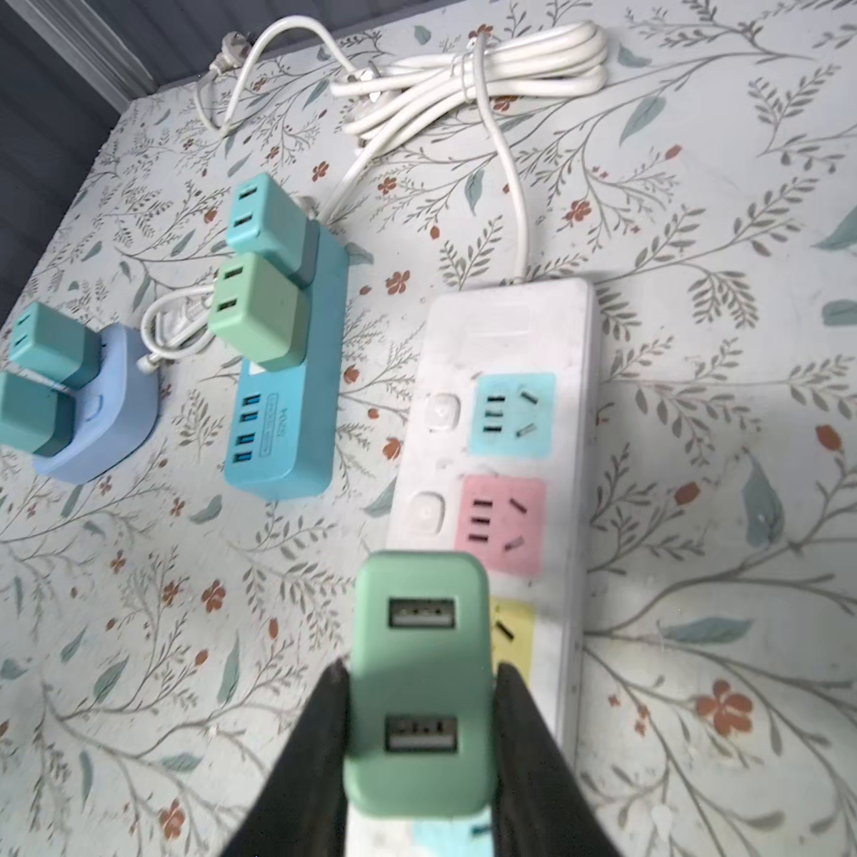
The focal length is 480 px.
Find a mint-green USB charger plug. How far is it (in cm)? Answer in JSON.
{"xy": [421, 748], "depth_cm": 8.1}
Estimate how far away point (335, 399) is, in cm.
27.9
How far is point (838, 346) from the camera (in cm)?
18.2
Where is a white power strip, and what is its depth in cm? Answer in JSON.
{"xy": [493, 483], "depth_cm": 19.0}
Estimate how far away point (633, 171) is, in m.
0.248
